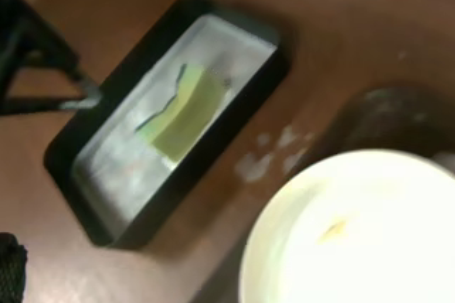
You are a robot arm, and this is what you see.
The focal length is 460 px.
> Give the along-axis distance from the fingertip plane to the sponge. Use a full sentence.
Along where the gripper points, the separation between its tips and the sponge is 31.9 centimetres.
> From the wrist camera view, is the sponge on the gripper's left side? Yes or no?
Yes
